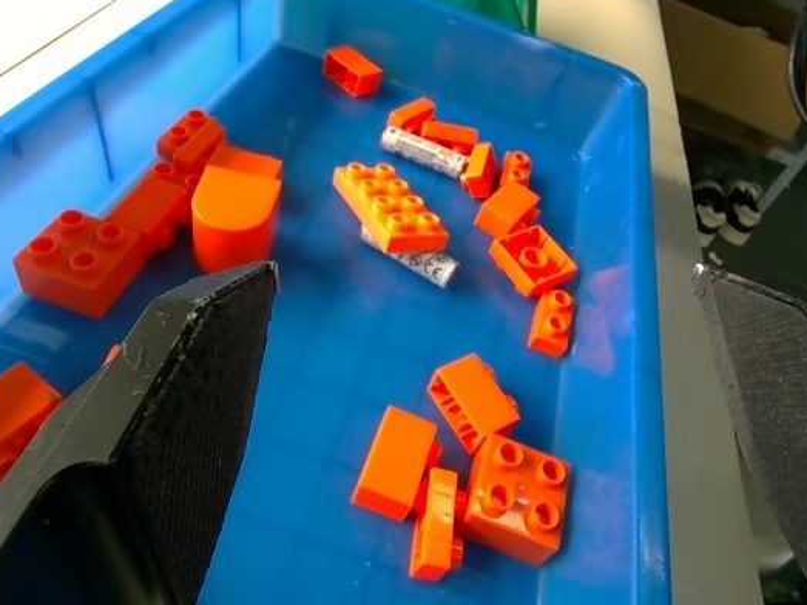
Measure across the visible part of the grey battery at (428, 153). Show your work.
Physical size ≈ 4.5 cm
Endpoints: (383, 135), (465, 169)
Apparent size = √((465 - 383)² + (169 - 135)²) = 89 px
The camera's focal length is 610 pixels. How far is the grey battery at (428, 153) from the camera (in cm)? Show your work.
Depth = focal length · physical size / apparent size = 610 · 4.5 / 89 = 30.8 cm
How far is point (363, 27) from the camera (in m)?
0.35
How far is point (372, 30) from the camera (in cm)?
35.4
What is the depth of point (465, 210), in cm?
30.6
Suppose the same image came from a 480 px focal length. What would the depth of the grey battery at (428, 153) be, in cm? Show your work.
Depth = focal length · physical size / apparent size = 480 · 4.5 / 89 = 24.3 cm
